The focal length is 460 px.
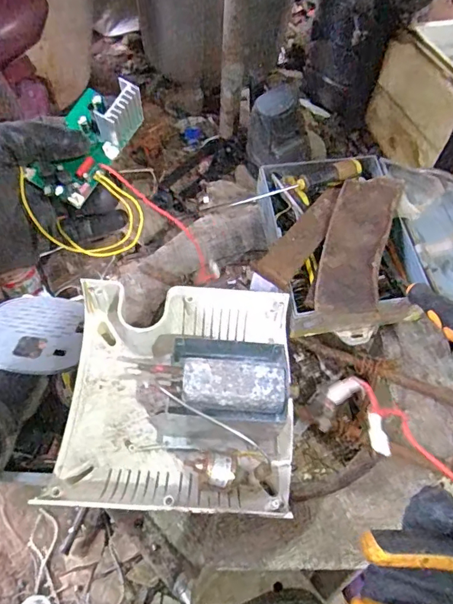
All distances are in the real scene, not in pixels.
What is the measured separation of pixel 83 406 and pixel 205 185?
744 mm

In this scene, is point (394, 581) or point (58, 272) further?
point (58, 272)

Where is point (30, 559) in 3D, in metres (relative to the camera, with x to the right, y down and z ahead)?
(-0.305, 0.401, 0.720)

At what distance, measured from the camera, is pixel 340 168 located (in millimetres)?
565

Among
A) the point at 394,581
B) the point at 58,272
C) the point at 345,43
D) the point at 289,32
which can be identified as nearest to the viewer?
the point at 394,581

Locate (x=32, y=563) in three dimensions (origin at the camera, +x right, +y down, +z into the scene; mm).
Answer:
(-301, 406, 718)

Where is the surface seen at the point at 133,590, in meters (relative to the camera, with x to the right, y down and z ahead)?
(-0.142, 0.439, 0.706)

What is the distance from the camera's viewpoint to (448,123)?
3.037 ft

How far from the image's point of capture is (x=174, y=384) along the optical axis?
16.02 inches

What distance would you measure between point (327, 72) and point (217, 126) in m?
0.321

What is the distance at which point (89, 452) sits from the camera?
0.444 metres

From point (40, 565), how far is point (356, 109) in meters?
1.183

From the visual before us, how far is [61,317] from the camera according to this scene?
0.760 m

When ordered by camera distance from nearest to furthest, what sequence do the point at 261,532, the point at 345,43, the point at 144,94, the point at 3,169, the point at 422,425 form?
the point at 3,169 → the point at 261,532 → the point at 422,425 → the point at 345,43 → the point at 144,94

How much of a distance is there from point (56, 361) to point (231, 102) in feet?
2.338

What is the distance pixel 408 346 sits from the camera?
0.517 m

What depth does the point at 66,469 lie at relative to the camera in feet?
1.408

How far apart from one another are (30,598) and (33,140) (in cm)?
68.4

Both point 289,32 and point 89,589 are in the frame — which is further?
point 289,32

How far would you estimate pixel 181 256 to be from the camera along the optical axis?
566mm

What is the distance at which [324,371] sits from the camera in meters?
0.881

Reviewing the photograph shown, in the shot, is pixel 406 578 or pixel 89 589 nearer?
pixel 406 578

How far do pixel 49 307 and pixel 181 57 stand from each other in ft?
2.771
